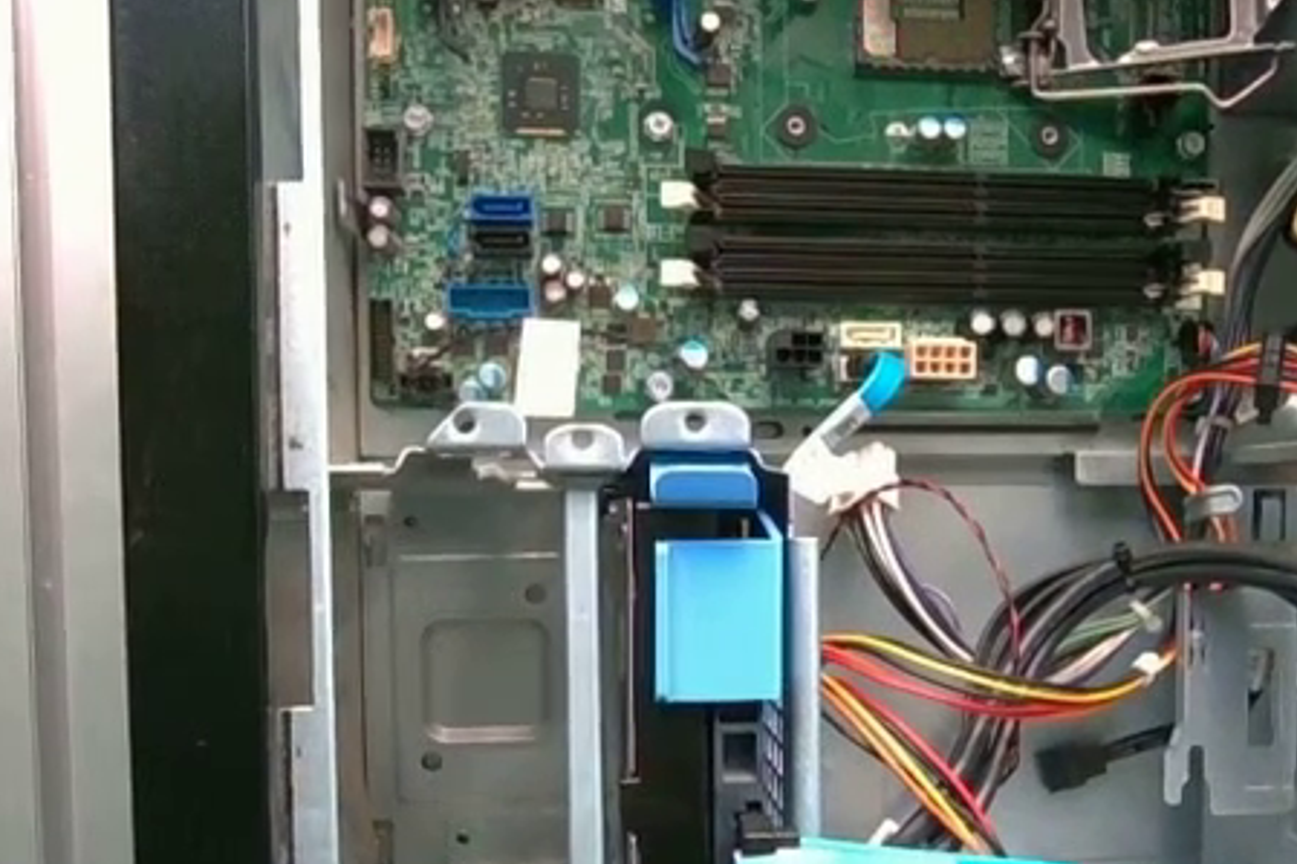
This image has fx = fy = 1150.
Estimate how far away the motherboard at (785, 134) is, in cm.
32.8
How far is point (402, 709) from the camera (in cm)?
33.0
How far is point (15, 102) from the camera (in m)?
0.315
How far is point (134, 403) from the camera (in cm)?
15.6
